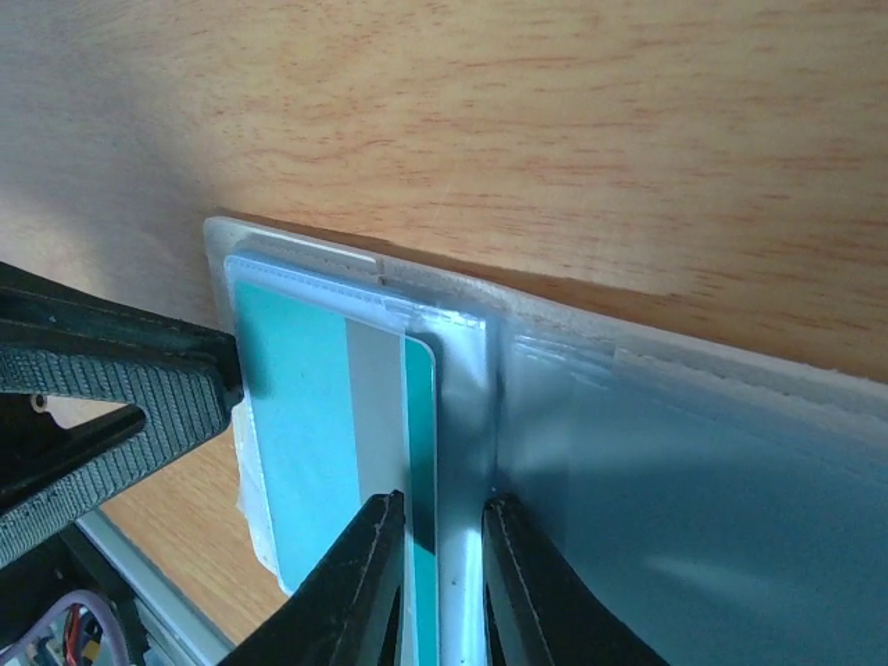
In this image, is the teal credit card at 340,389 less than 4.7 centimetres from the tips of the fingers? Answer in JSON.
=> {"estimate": true}
